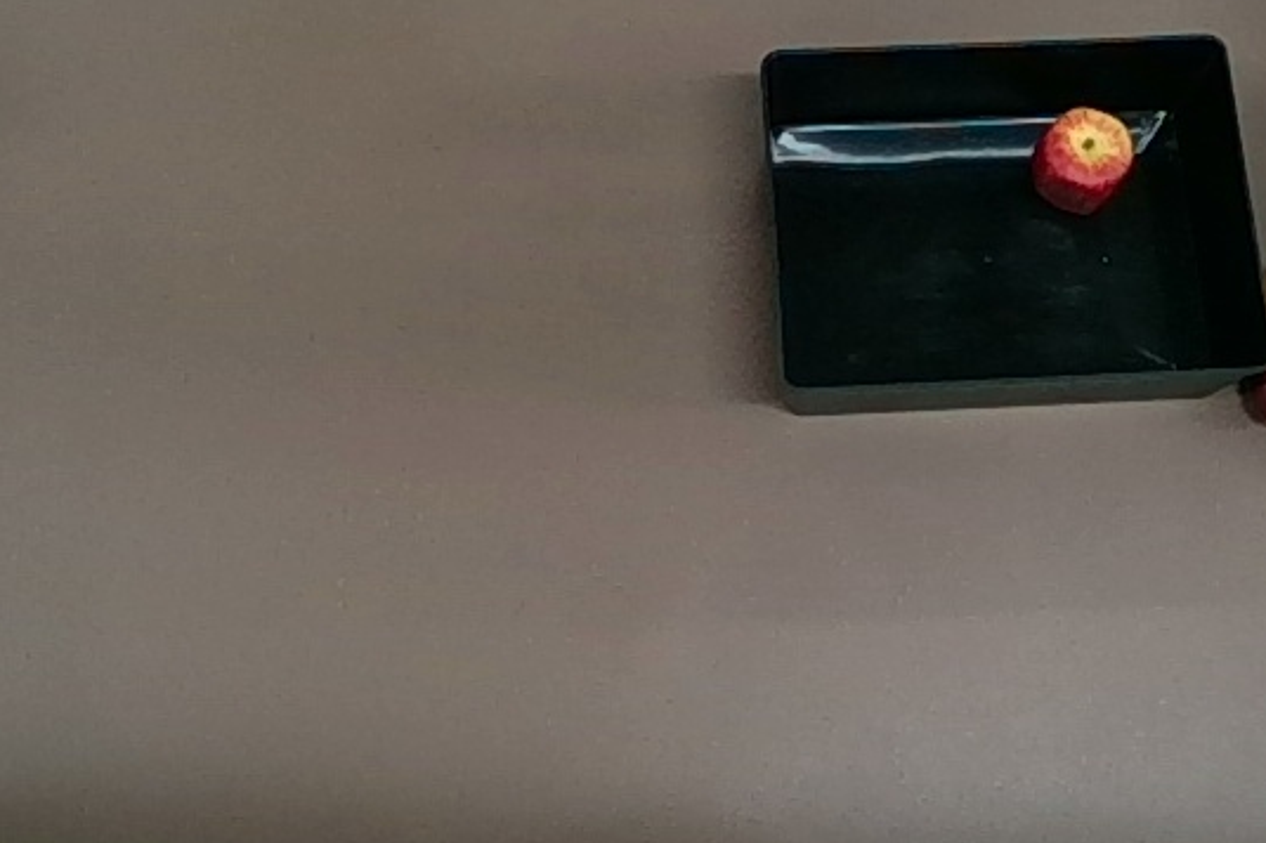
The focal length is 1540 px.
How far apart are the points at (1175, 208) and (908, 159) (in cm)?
19.7
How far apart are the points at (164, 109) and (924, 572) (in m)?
0.652
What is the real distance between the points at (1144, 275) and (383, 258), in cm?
55.1
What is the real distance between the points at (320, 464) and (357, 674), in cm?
14.6
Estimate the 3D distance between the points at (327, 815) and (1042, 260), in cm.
61.8
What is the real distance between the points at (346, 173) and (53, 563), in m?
0.338
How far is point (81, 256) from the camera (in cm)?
111.9
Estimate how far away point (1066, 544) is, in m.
1.050
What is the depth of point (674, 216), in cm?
112.8
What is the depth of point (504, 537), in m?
1.053
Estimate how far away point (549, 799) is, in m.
0.998
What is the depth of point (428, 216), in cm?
113.0
